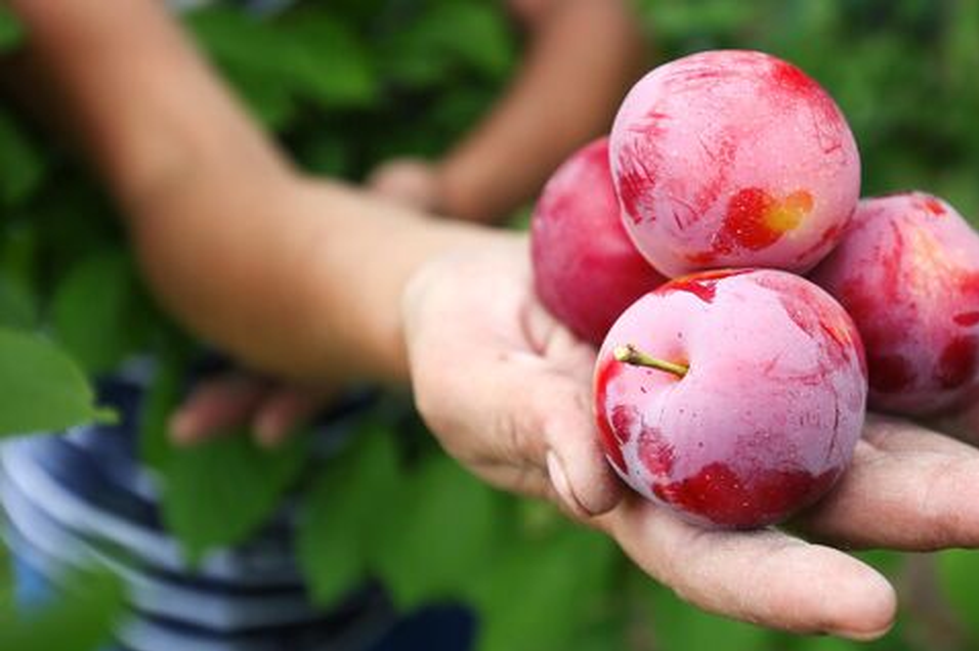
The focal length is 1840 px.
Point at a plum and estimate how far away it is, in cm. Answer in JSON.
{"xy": [732, 396], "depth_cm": 39.6}
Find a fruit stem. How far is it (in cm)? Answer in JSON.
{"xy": [648, 361], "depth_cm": 39.6}
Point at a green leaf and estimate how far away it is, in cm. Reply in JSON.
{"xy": [214, 475], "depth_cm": 57.0}
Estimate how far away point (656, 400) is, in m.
0.399
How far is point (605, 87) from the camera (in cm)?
71.8
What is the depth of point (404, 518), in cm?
57.5
